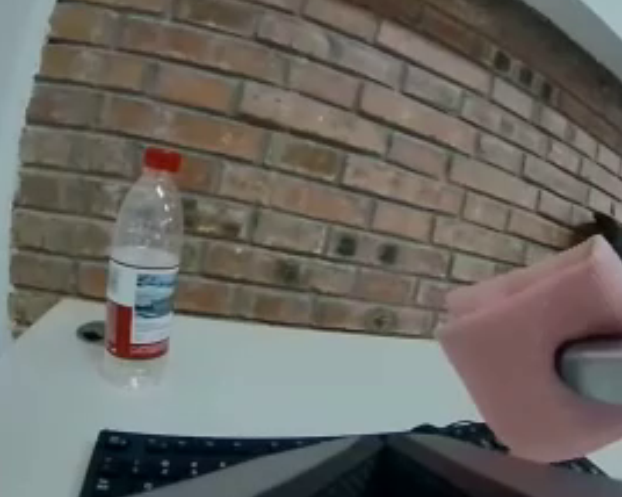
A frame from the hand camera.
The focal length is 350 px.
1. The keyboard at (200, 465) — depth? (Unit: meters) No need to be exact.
About 0.22 meters
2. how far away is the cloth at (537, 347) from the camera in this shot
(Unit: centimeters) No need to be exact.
About 14 centimeters
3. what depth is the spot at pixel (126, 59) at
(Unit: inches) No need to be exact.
About 18 inches
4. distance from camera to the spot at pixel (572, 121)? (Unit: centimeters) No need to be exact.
About 63 centimeters
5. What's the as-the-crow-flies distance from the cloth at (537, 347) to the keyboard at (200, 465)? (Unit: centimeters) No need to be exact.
About 22 centimeters
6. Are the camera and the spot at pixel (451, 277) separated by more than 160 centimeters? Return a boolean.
False
